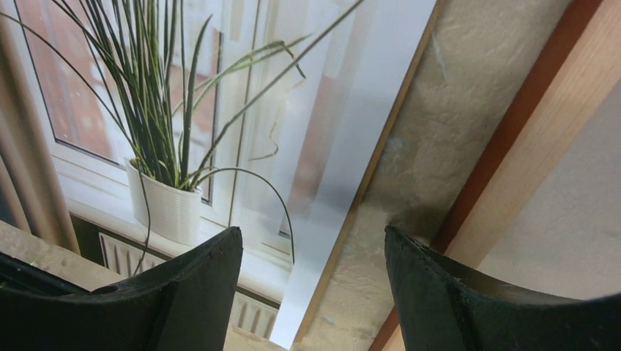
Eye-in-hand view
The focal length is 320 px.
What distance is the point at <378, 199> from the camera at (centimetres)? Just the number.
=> 14.4
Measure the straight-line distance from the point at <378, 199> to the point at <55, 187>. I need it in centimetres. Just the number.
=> 20.3
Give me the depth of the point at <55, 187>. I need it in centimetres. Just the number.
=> 20.1
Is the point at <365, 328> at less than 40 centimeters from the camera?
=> Yes
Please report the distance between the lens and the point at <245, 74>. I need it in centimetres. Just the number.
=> 12.9
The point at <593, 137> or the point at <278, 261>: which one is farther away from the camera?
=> point at <278, 261>
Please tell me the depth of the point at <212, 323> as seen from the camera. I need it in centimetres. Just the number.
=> 10.4
